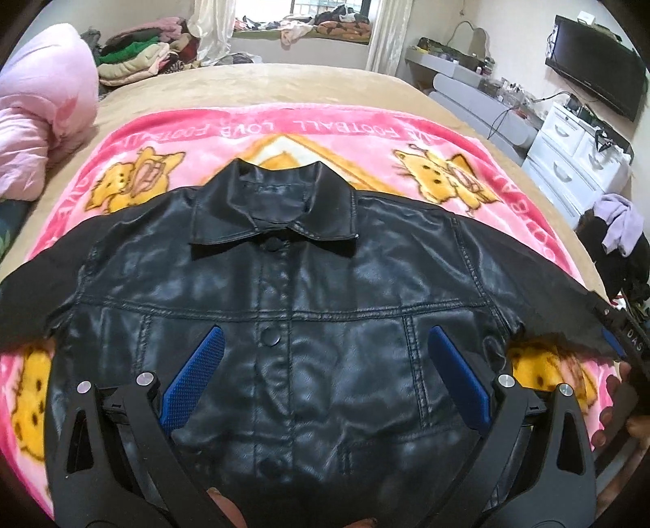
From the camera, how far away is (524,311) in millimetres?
201

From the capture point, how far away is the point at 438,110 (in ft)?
2.716

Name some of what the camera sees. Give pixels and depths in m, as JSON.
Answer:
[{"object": "black leather jacket", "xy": [285, 291], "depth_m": 0.225}, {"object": "pink blanket", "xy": [243, 133], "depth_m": 0.441}]

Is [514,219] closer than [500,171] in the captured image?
Yes

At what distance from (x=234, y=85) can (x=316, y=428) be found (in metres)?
1.052

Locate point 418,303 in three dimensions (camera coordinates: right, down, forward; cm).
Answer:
(9.0, 4.3, 22.5)

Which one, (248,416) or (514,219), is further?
(514,219)

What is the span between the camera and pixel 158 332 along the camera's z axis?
17.9 cm

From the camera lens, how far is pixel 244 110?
1.707 ft

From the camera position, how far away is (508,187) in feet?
1.303

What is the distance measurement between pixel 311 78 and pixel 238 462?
1193 millimetres

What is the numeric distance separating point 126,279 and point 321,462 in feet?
0.796

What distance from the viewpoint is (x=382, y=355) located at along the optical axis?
19.6 cm

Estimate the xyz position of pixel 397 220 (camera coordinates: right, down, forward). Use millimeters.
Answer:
(88, -46, 290)

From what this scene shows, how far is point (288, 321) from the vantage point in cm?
20.7

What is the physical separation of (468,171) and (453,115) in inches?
24.23

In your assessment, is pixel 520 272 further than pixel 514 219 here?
No

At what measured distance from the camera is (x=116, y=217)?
22.1 cm
